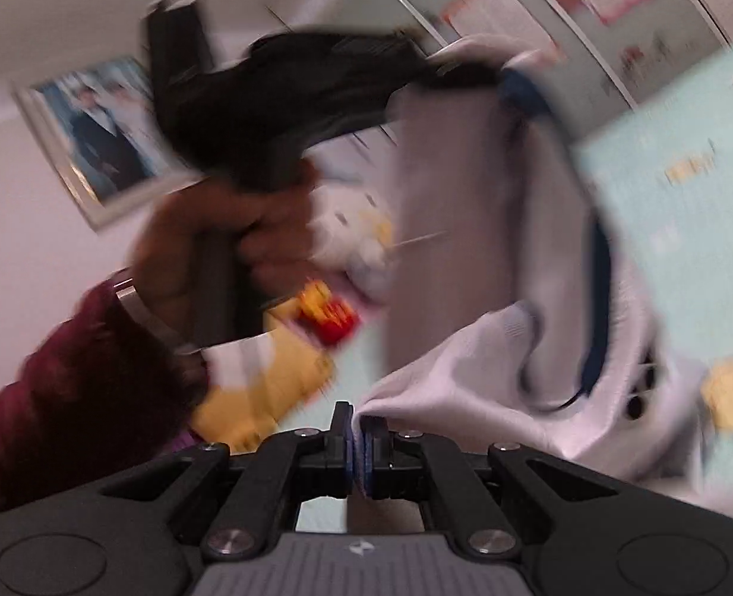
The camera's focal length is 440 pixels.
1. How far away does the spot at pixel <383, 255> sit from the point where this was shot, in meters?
Close to 1.62 meters.
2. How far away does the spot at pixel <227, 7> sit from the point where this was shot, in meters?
Close to 2.34 meters.
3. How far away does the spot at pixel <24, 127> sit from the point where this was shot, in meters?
Close to 1.32 meters.
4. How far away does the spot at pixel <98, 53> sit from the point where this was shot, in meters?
Close to 1.63 meters.
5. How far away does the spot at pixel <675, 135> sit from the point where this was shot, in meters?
Close to 0.77 meters.
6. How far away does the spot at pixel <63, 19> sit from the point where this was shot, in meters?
Close to 1.44 meters.
